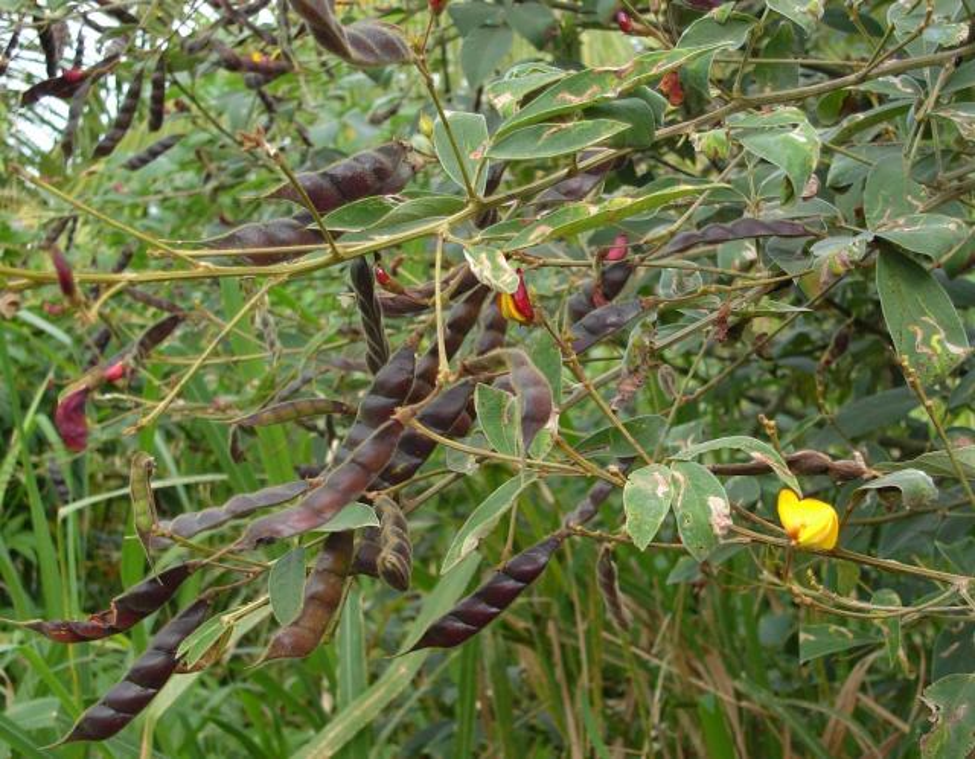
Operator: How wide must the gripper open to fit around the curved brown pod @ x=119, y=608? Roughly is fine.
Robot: about 1 cm
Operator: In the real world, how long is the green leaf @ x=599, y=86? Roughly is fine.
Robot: about 7 cm
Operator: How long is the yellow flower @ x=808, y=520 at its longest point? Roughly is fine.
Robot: about 2 cm
